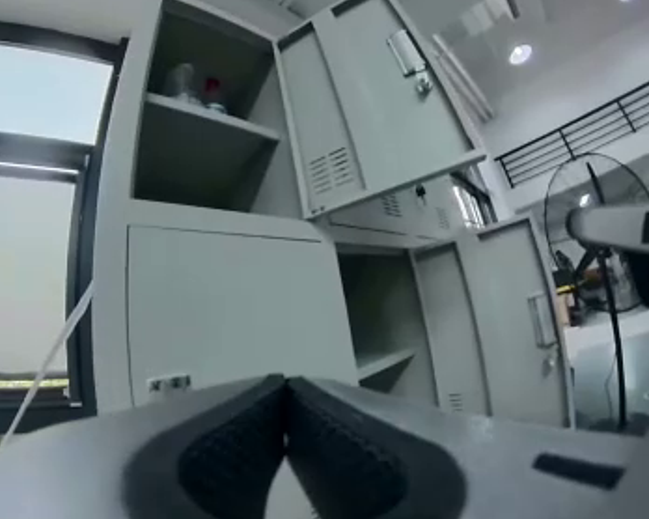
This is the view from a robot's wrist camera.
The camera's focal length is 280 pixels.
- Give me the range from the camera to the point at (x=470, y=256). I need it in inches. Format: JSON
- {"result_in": 21.0}
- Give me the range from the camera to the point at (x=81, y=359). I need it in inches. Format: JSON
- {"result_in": 23.9}
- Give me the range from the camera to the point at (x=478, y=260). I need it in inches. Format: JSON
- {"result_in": 20.7}
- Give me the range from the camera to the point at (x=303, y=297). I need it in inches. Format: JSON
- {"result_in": 14.1}
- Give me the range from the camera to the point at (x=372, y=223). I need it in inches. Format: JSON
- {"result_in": 20.7}
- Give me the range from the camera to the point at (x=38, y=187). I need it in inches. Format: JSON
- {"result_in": 26.2}
